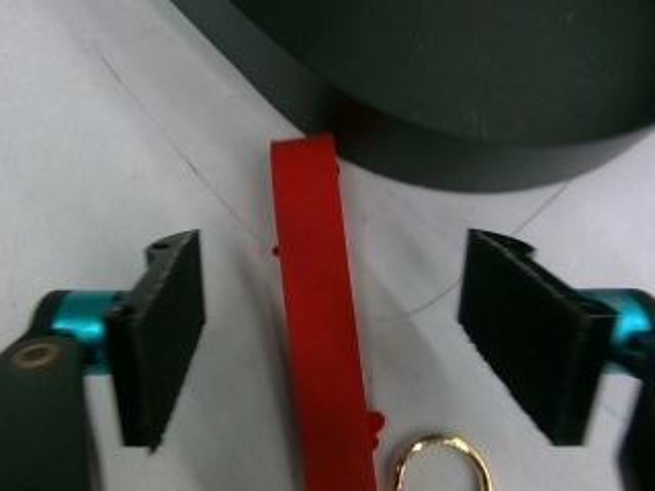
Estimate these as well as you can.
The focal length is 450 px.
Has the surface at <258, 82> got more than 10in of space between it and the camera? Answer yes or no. No
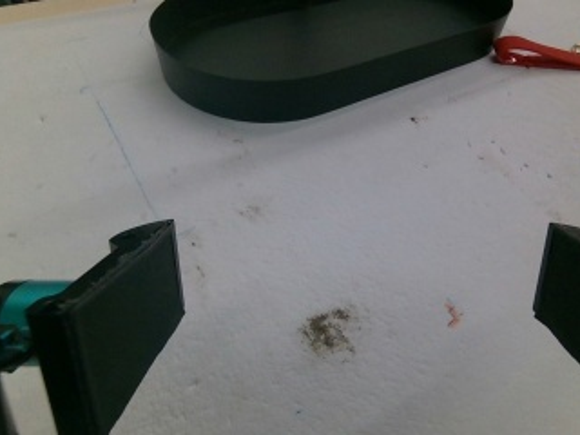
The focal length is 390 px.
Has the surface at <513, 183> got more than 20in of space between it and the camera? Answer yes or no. No
